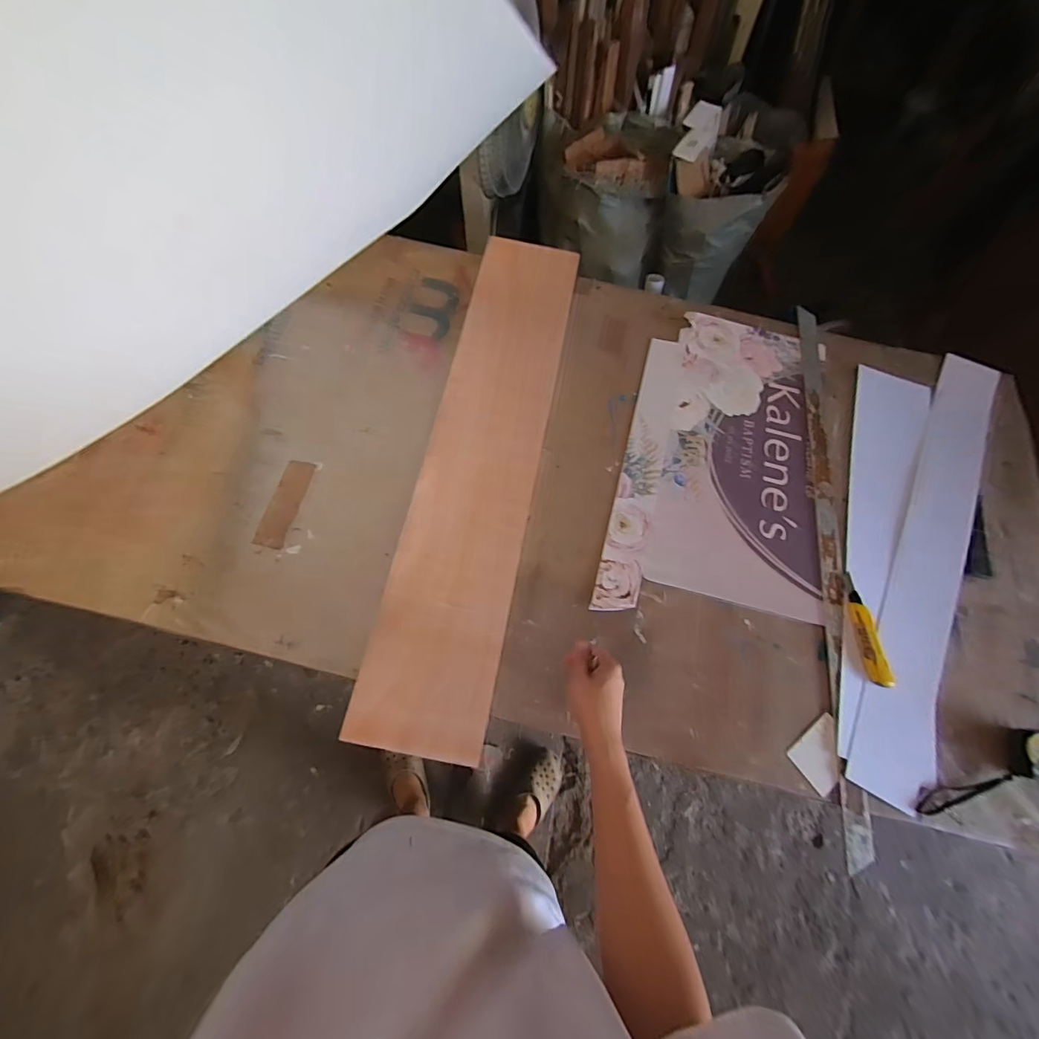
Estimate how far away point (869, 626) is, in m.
0.732
